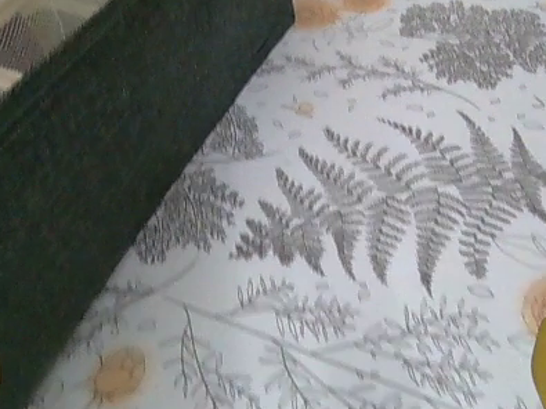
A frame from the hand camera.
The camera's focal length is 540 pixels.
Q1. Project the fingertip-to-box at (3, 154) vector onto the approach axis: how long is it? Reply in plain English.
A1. The remaining forward travel before the fingers are even with the box is 6.4 cm.

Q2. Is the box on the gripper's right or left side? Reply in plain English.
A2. Relative to the gripper, the box is on the left.

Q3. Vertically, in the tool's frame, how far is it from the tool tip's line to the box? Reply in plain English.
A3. In the tool frame, the up-or-down offset from the tool line to the box is 0.5 cm up.

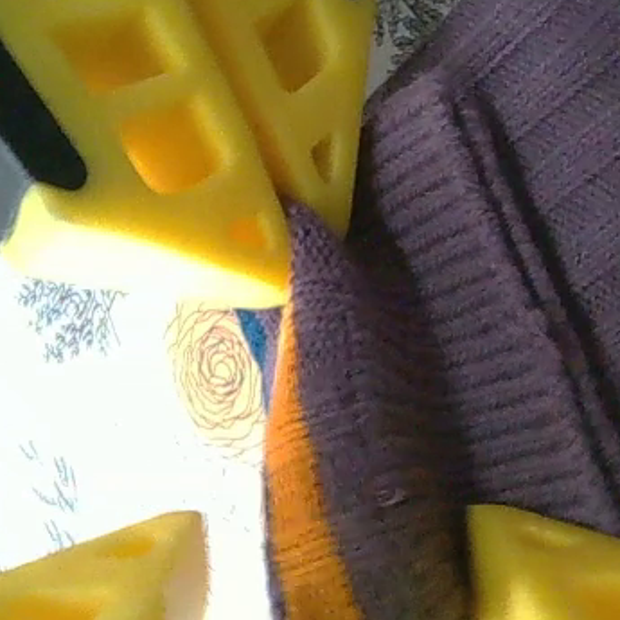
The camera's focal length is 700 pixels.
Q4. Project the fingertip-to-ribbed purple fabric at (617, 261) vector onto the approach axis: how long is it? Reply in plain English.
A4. The remaining forward travel before the fingers are even with the ribbed purple fabric is 2.0 cm.

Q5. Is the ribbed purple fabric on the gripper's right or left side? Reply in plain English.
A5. Relative to the gripper, the ribbed purple fabric is on the right.

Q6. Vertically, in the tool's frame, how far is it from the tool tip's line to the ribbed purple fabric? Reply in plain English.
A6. In the tool frame, the up-or-down offset from the tool line to the ribbed purple fabric is 3.2 cm up.

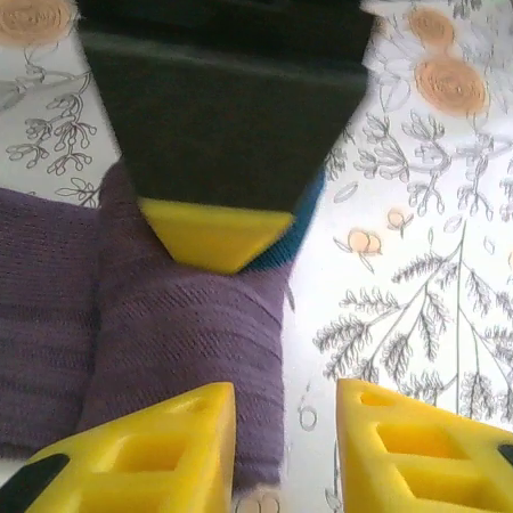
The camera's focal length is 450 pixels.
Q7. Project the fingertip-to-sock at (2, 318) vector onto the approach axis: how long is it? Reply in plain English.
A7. The remaining forward travel before the fingers are even with the sock at (2, 318) is 3.9 cm.

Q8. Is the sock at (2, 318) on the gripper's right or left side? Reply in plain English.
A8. Relative to the gripper, the sock at (2, 318) is on the left.

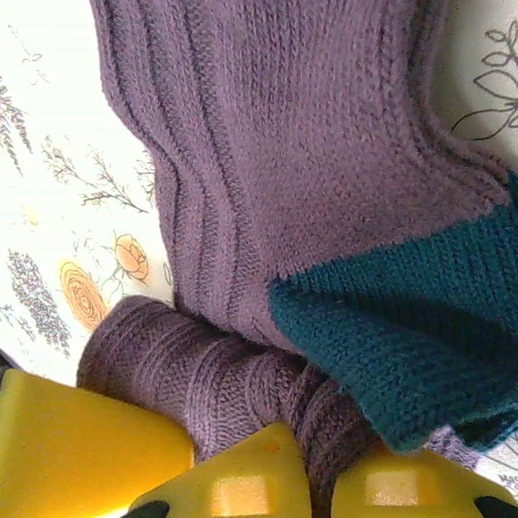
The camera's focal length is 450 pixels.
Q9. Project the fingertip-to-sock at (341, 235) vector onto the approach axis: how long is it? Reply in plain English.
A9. The remaining forward travel before the fingers are even with the sock at (341, 235) is 0.6 cm.

